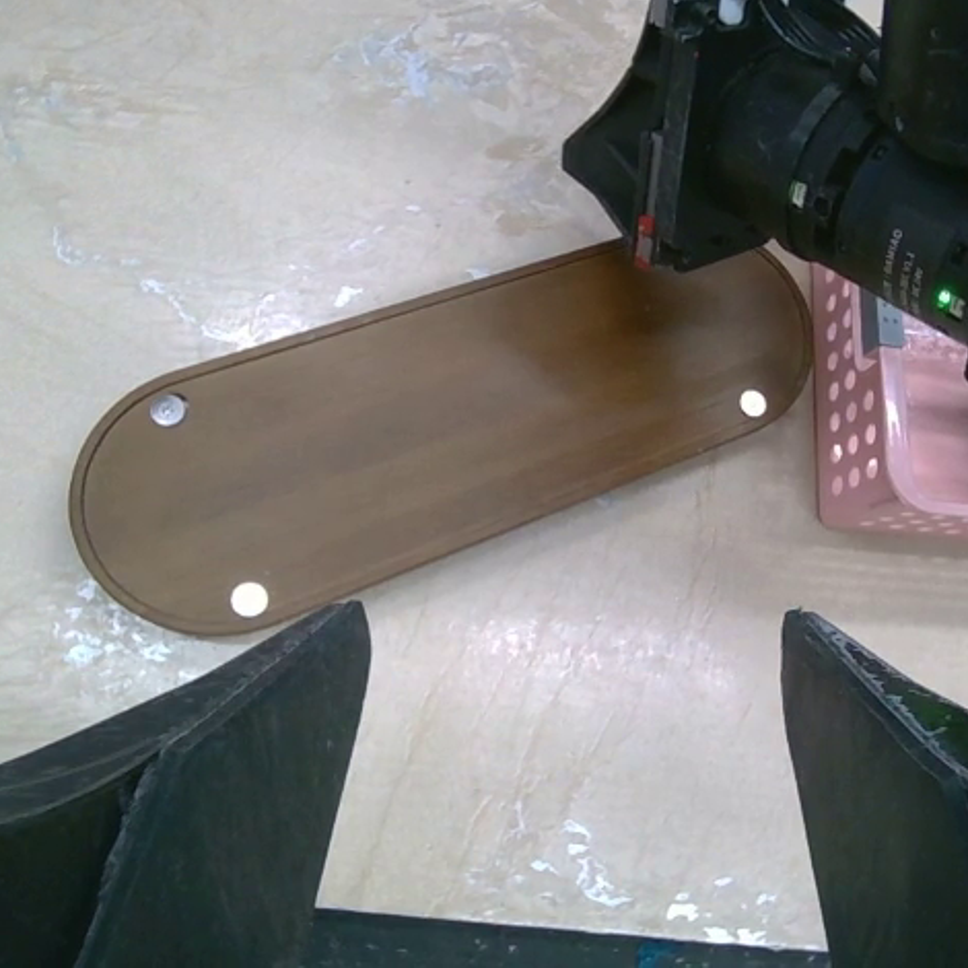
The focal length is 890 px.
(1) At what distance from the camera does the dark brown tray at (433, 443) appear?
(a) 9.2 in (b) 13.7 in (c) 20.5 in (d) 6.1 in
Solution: b
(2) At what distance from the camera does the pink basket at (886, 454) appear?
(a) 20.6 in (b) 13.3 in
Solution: b
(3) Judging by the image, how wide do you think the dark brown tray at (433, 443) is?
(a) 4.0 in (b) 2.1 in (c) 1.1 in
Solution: a
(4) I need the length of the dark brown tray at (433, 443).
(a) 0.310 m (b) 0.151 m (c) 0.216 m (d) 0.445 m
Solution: a
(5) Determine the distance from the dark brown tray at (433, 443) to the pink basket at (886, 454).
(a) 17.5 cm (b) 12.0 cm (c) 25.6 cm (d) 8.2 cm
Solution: a
